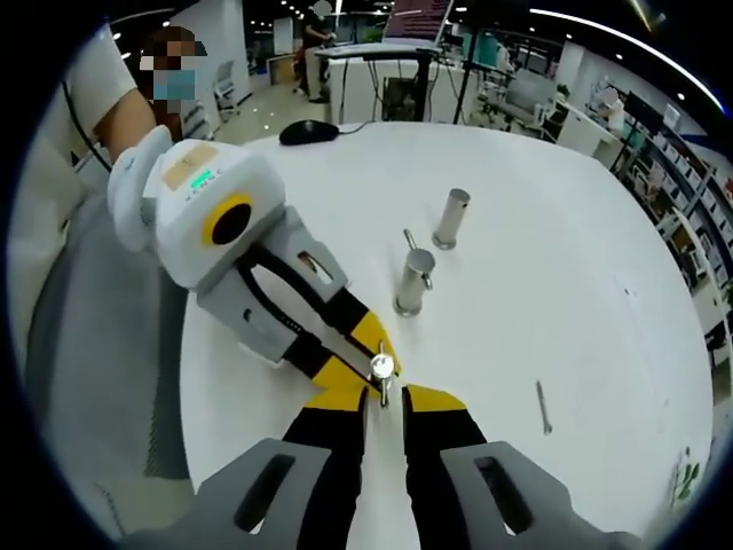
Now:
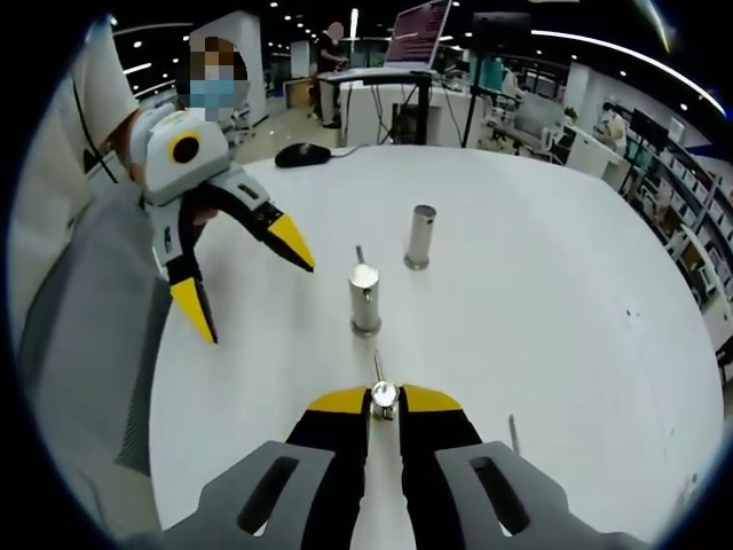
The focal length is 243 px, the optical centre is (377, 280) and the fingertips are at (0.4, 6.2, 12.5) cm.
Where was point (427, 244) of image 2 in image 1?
[457, 226]
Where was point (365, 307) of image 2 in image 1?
[418, 289]
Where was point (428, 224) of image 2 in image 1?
[462, 208]
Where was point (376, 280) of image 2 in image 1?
[432, 265]
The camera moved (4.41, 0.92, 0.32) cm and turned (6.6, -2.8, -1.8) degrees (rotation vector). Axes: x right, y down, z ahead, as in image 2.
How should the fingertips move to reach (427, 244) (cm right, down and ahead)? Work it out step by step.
Match in image 1: (457, 226)
Lens distortion: too large to triangulate
Depth by eye: about 22.4 cm
Right of the camera = (x - centre x) * depth / focal length = (427 - 377) * 22.4 / 243 = 4.6 cm
Down from the camera = (y - centre y) * depth / focal length = (244 - 280) * 22.4 / 243 = -3.3 cm
Offset = (right, down, depth) - fingertips = (4.6, -3.3, 22.4) - (0.4, 6.2, 12.5) = (4.2, -9.5, 9.9) cm
Would the fingertips close on that exact spot? no
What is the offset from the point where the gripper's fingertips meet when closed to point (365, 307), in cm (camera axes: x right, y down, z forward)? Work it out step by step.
Match in image 1: (418, 289)
Lens distortion: small
Without the rotation = (418, 289) rotated by (-6.6, 2.8, 1.8) degrees = (430, 319)
Shift in x = 430 - 365 = 65 px
Pixels from centre = 430 - 377 = 53 px
Depth = (focal length * move right - pixels from centre * move ahead) / shift = (243 * 4.41 - 53 * 0.32) / 65 = (1071.63 - 16.96) / 65 = 1054.67 / 65 = 16.2 cm
Right of the camera = (x - centre x) * depth / focal length = (365 - 377) * 16.2 / 243 = -0.8 cm
Down from the camera = (y - centre y) * depth / focal length = (307 - 280) * 16.2 / 243 = 1.8 cm
Offset = (right, down, depth) - fingertips = (-0.8, 1.8, 16.2) - (0.4, 6.2, 12.5) = (-1.2, -4.4, 3.7) cm
Would the fingertips close on that exact spot? no
